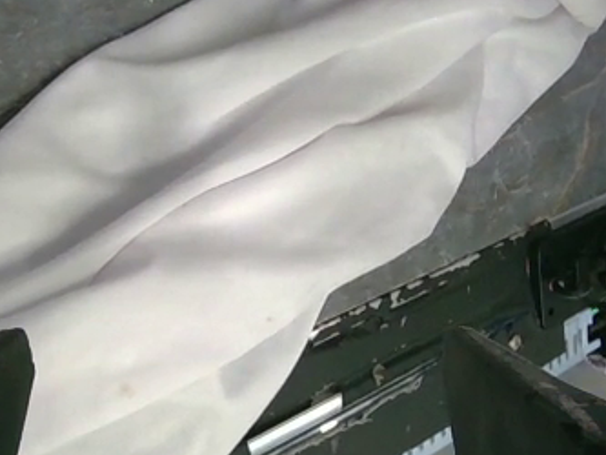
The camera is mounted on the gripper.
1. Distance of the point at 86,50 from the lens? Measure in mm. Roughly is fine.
319 millimeters
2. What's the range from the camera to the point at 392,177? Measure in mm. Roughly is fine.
394 millimeters
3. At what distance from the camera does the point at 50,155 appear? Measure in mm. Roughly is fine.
300 millimeters
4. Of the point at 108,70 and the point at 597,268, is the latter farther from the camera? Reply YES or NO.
YES
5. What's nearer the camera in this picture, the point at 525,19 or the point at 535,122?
The point at 525,19
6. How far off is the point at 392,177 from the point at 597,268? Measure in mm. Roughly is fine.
248 millimeters
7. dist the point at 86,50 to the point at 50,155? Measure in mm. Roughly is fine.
55 millimeters
